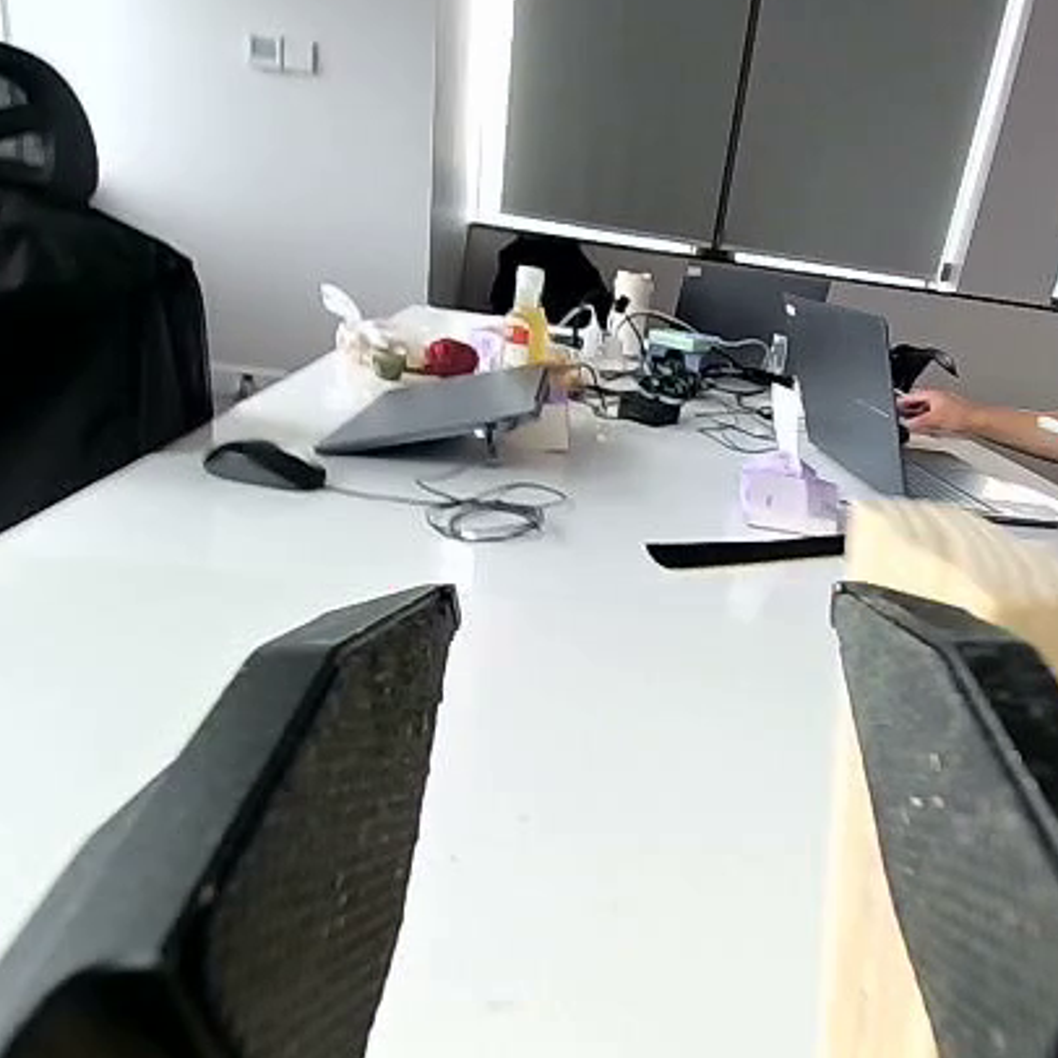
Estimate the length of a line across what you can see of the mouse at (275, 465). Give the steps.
Real size ≈ 10.1 cm
Edge pixels: (210, 454), (323, 473)
Size in pixels = √((323 - 210)² + (473 - 454)²) = 115 px
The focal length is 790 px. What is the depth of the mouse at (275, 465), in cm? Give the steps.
Depth = focal length × real size / size in pixels = 790 × 10.1 / 115 = 69.4 cm
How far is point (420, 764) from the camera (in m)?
0.09
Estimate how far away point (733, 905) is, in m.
0.34
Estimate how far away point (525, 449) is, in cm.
97.8
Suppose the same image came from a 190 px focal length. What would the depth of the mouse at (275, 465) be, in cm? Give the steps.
Depth = focal length × real size / size in pixels = 190 × 10.1 / 115 = 16.7 cm
